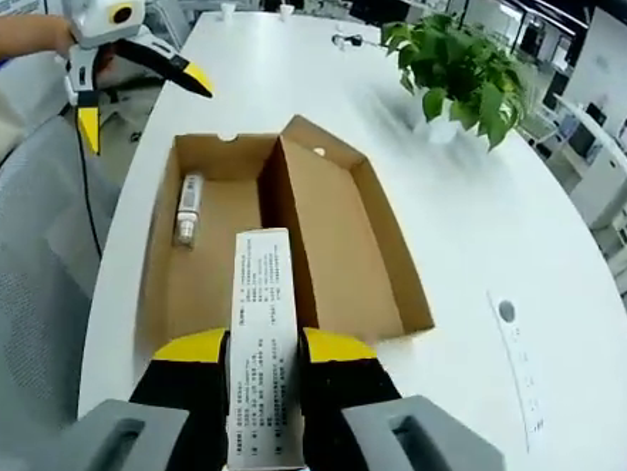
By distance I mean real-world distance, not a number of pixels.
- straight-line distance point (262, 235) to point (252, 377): 0.071 meters.
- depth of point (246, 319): 0.118 meters.
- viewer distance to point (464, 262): 0.454 meters.
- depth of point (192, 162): 0.409 meters.
